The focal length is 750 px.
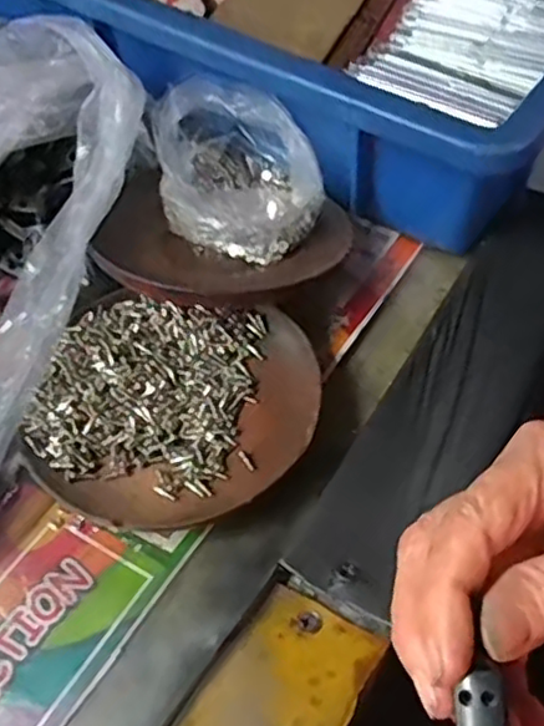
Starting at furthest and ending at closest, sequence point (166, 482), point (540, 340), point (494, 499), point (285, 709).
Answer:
point (540, 340) > point (166, 482) > point (285, 709) > point (494, 499)

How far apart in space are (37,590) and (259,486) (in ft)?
0.286

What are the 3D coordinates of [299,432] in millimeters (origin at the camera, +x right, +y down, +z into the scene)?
(11, 27, 282)

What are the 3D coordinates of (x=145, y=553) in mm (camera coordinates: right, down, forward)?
(-46, 70, 272)

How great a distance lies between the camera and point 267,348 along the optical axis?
1.034ft

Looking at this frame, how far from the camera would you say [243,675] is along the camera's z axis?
24.6 cm

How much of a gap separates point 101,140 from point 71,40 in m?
0.044

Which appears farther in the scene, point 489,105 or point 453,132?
point 489,105

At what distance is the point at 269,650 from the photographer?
25.1 cm

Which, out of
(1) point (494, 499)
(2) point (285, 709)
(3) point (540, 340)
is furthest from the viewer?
(3) point (540, 340)

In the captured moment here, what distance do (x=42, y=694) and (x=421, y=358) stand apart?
7.46 inches

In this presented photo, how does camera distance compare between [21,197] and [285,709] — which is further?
[21,197]

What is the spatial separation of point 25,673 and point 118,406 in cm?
10.0

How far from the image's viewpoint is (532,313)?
34.2 cm

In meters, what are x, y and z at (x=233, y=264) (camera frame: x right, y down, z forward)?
(-0.017, -0.042, 0.336)

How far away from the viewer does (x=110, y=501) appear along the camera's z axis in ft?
0.897

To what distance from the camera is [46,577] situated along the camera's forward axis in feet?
0.886

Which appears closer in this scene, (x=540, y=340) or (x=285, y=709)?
(x=285, y=709)

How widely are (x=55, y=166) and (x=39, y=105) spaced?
27 mm

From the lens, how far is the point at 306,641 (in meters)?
0.252

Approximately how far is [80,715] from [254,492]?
0.302 ft

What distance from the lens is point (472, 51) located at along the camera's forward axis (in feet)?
1.311

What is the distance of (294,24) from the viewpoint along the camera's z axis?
45.2 centimetres
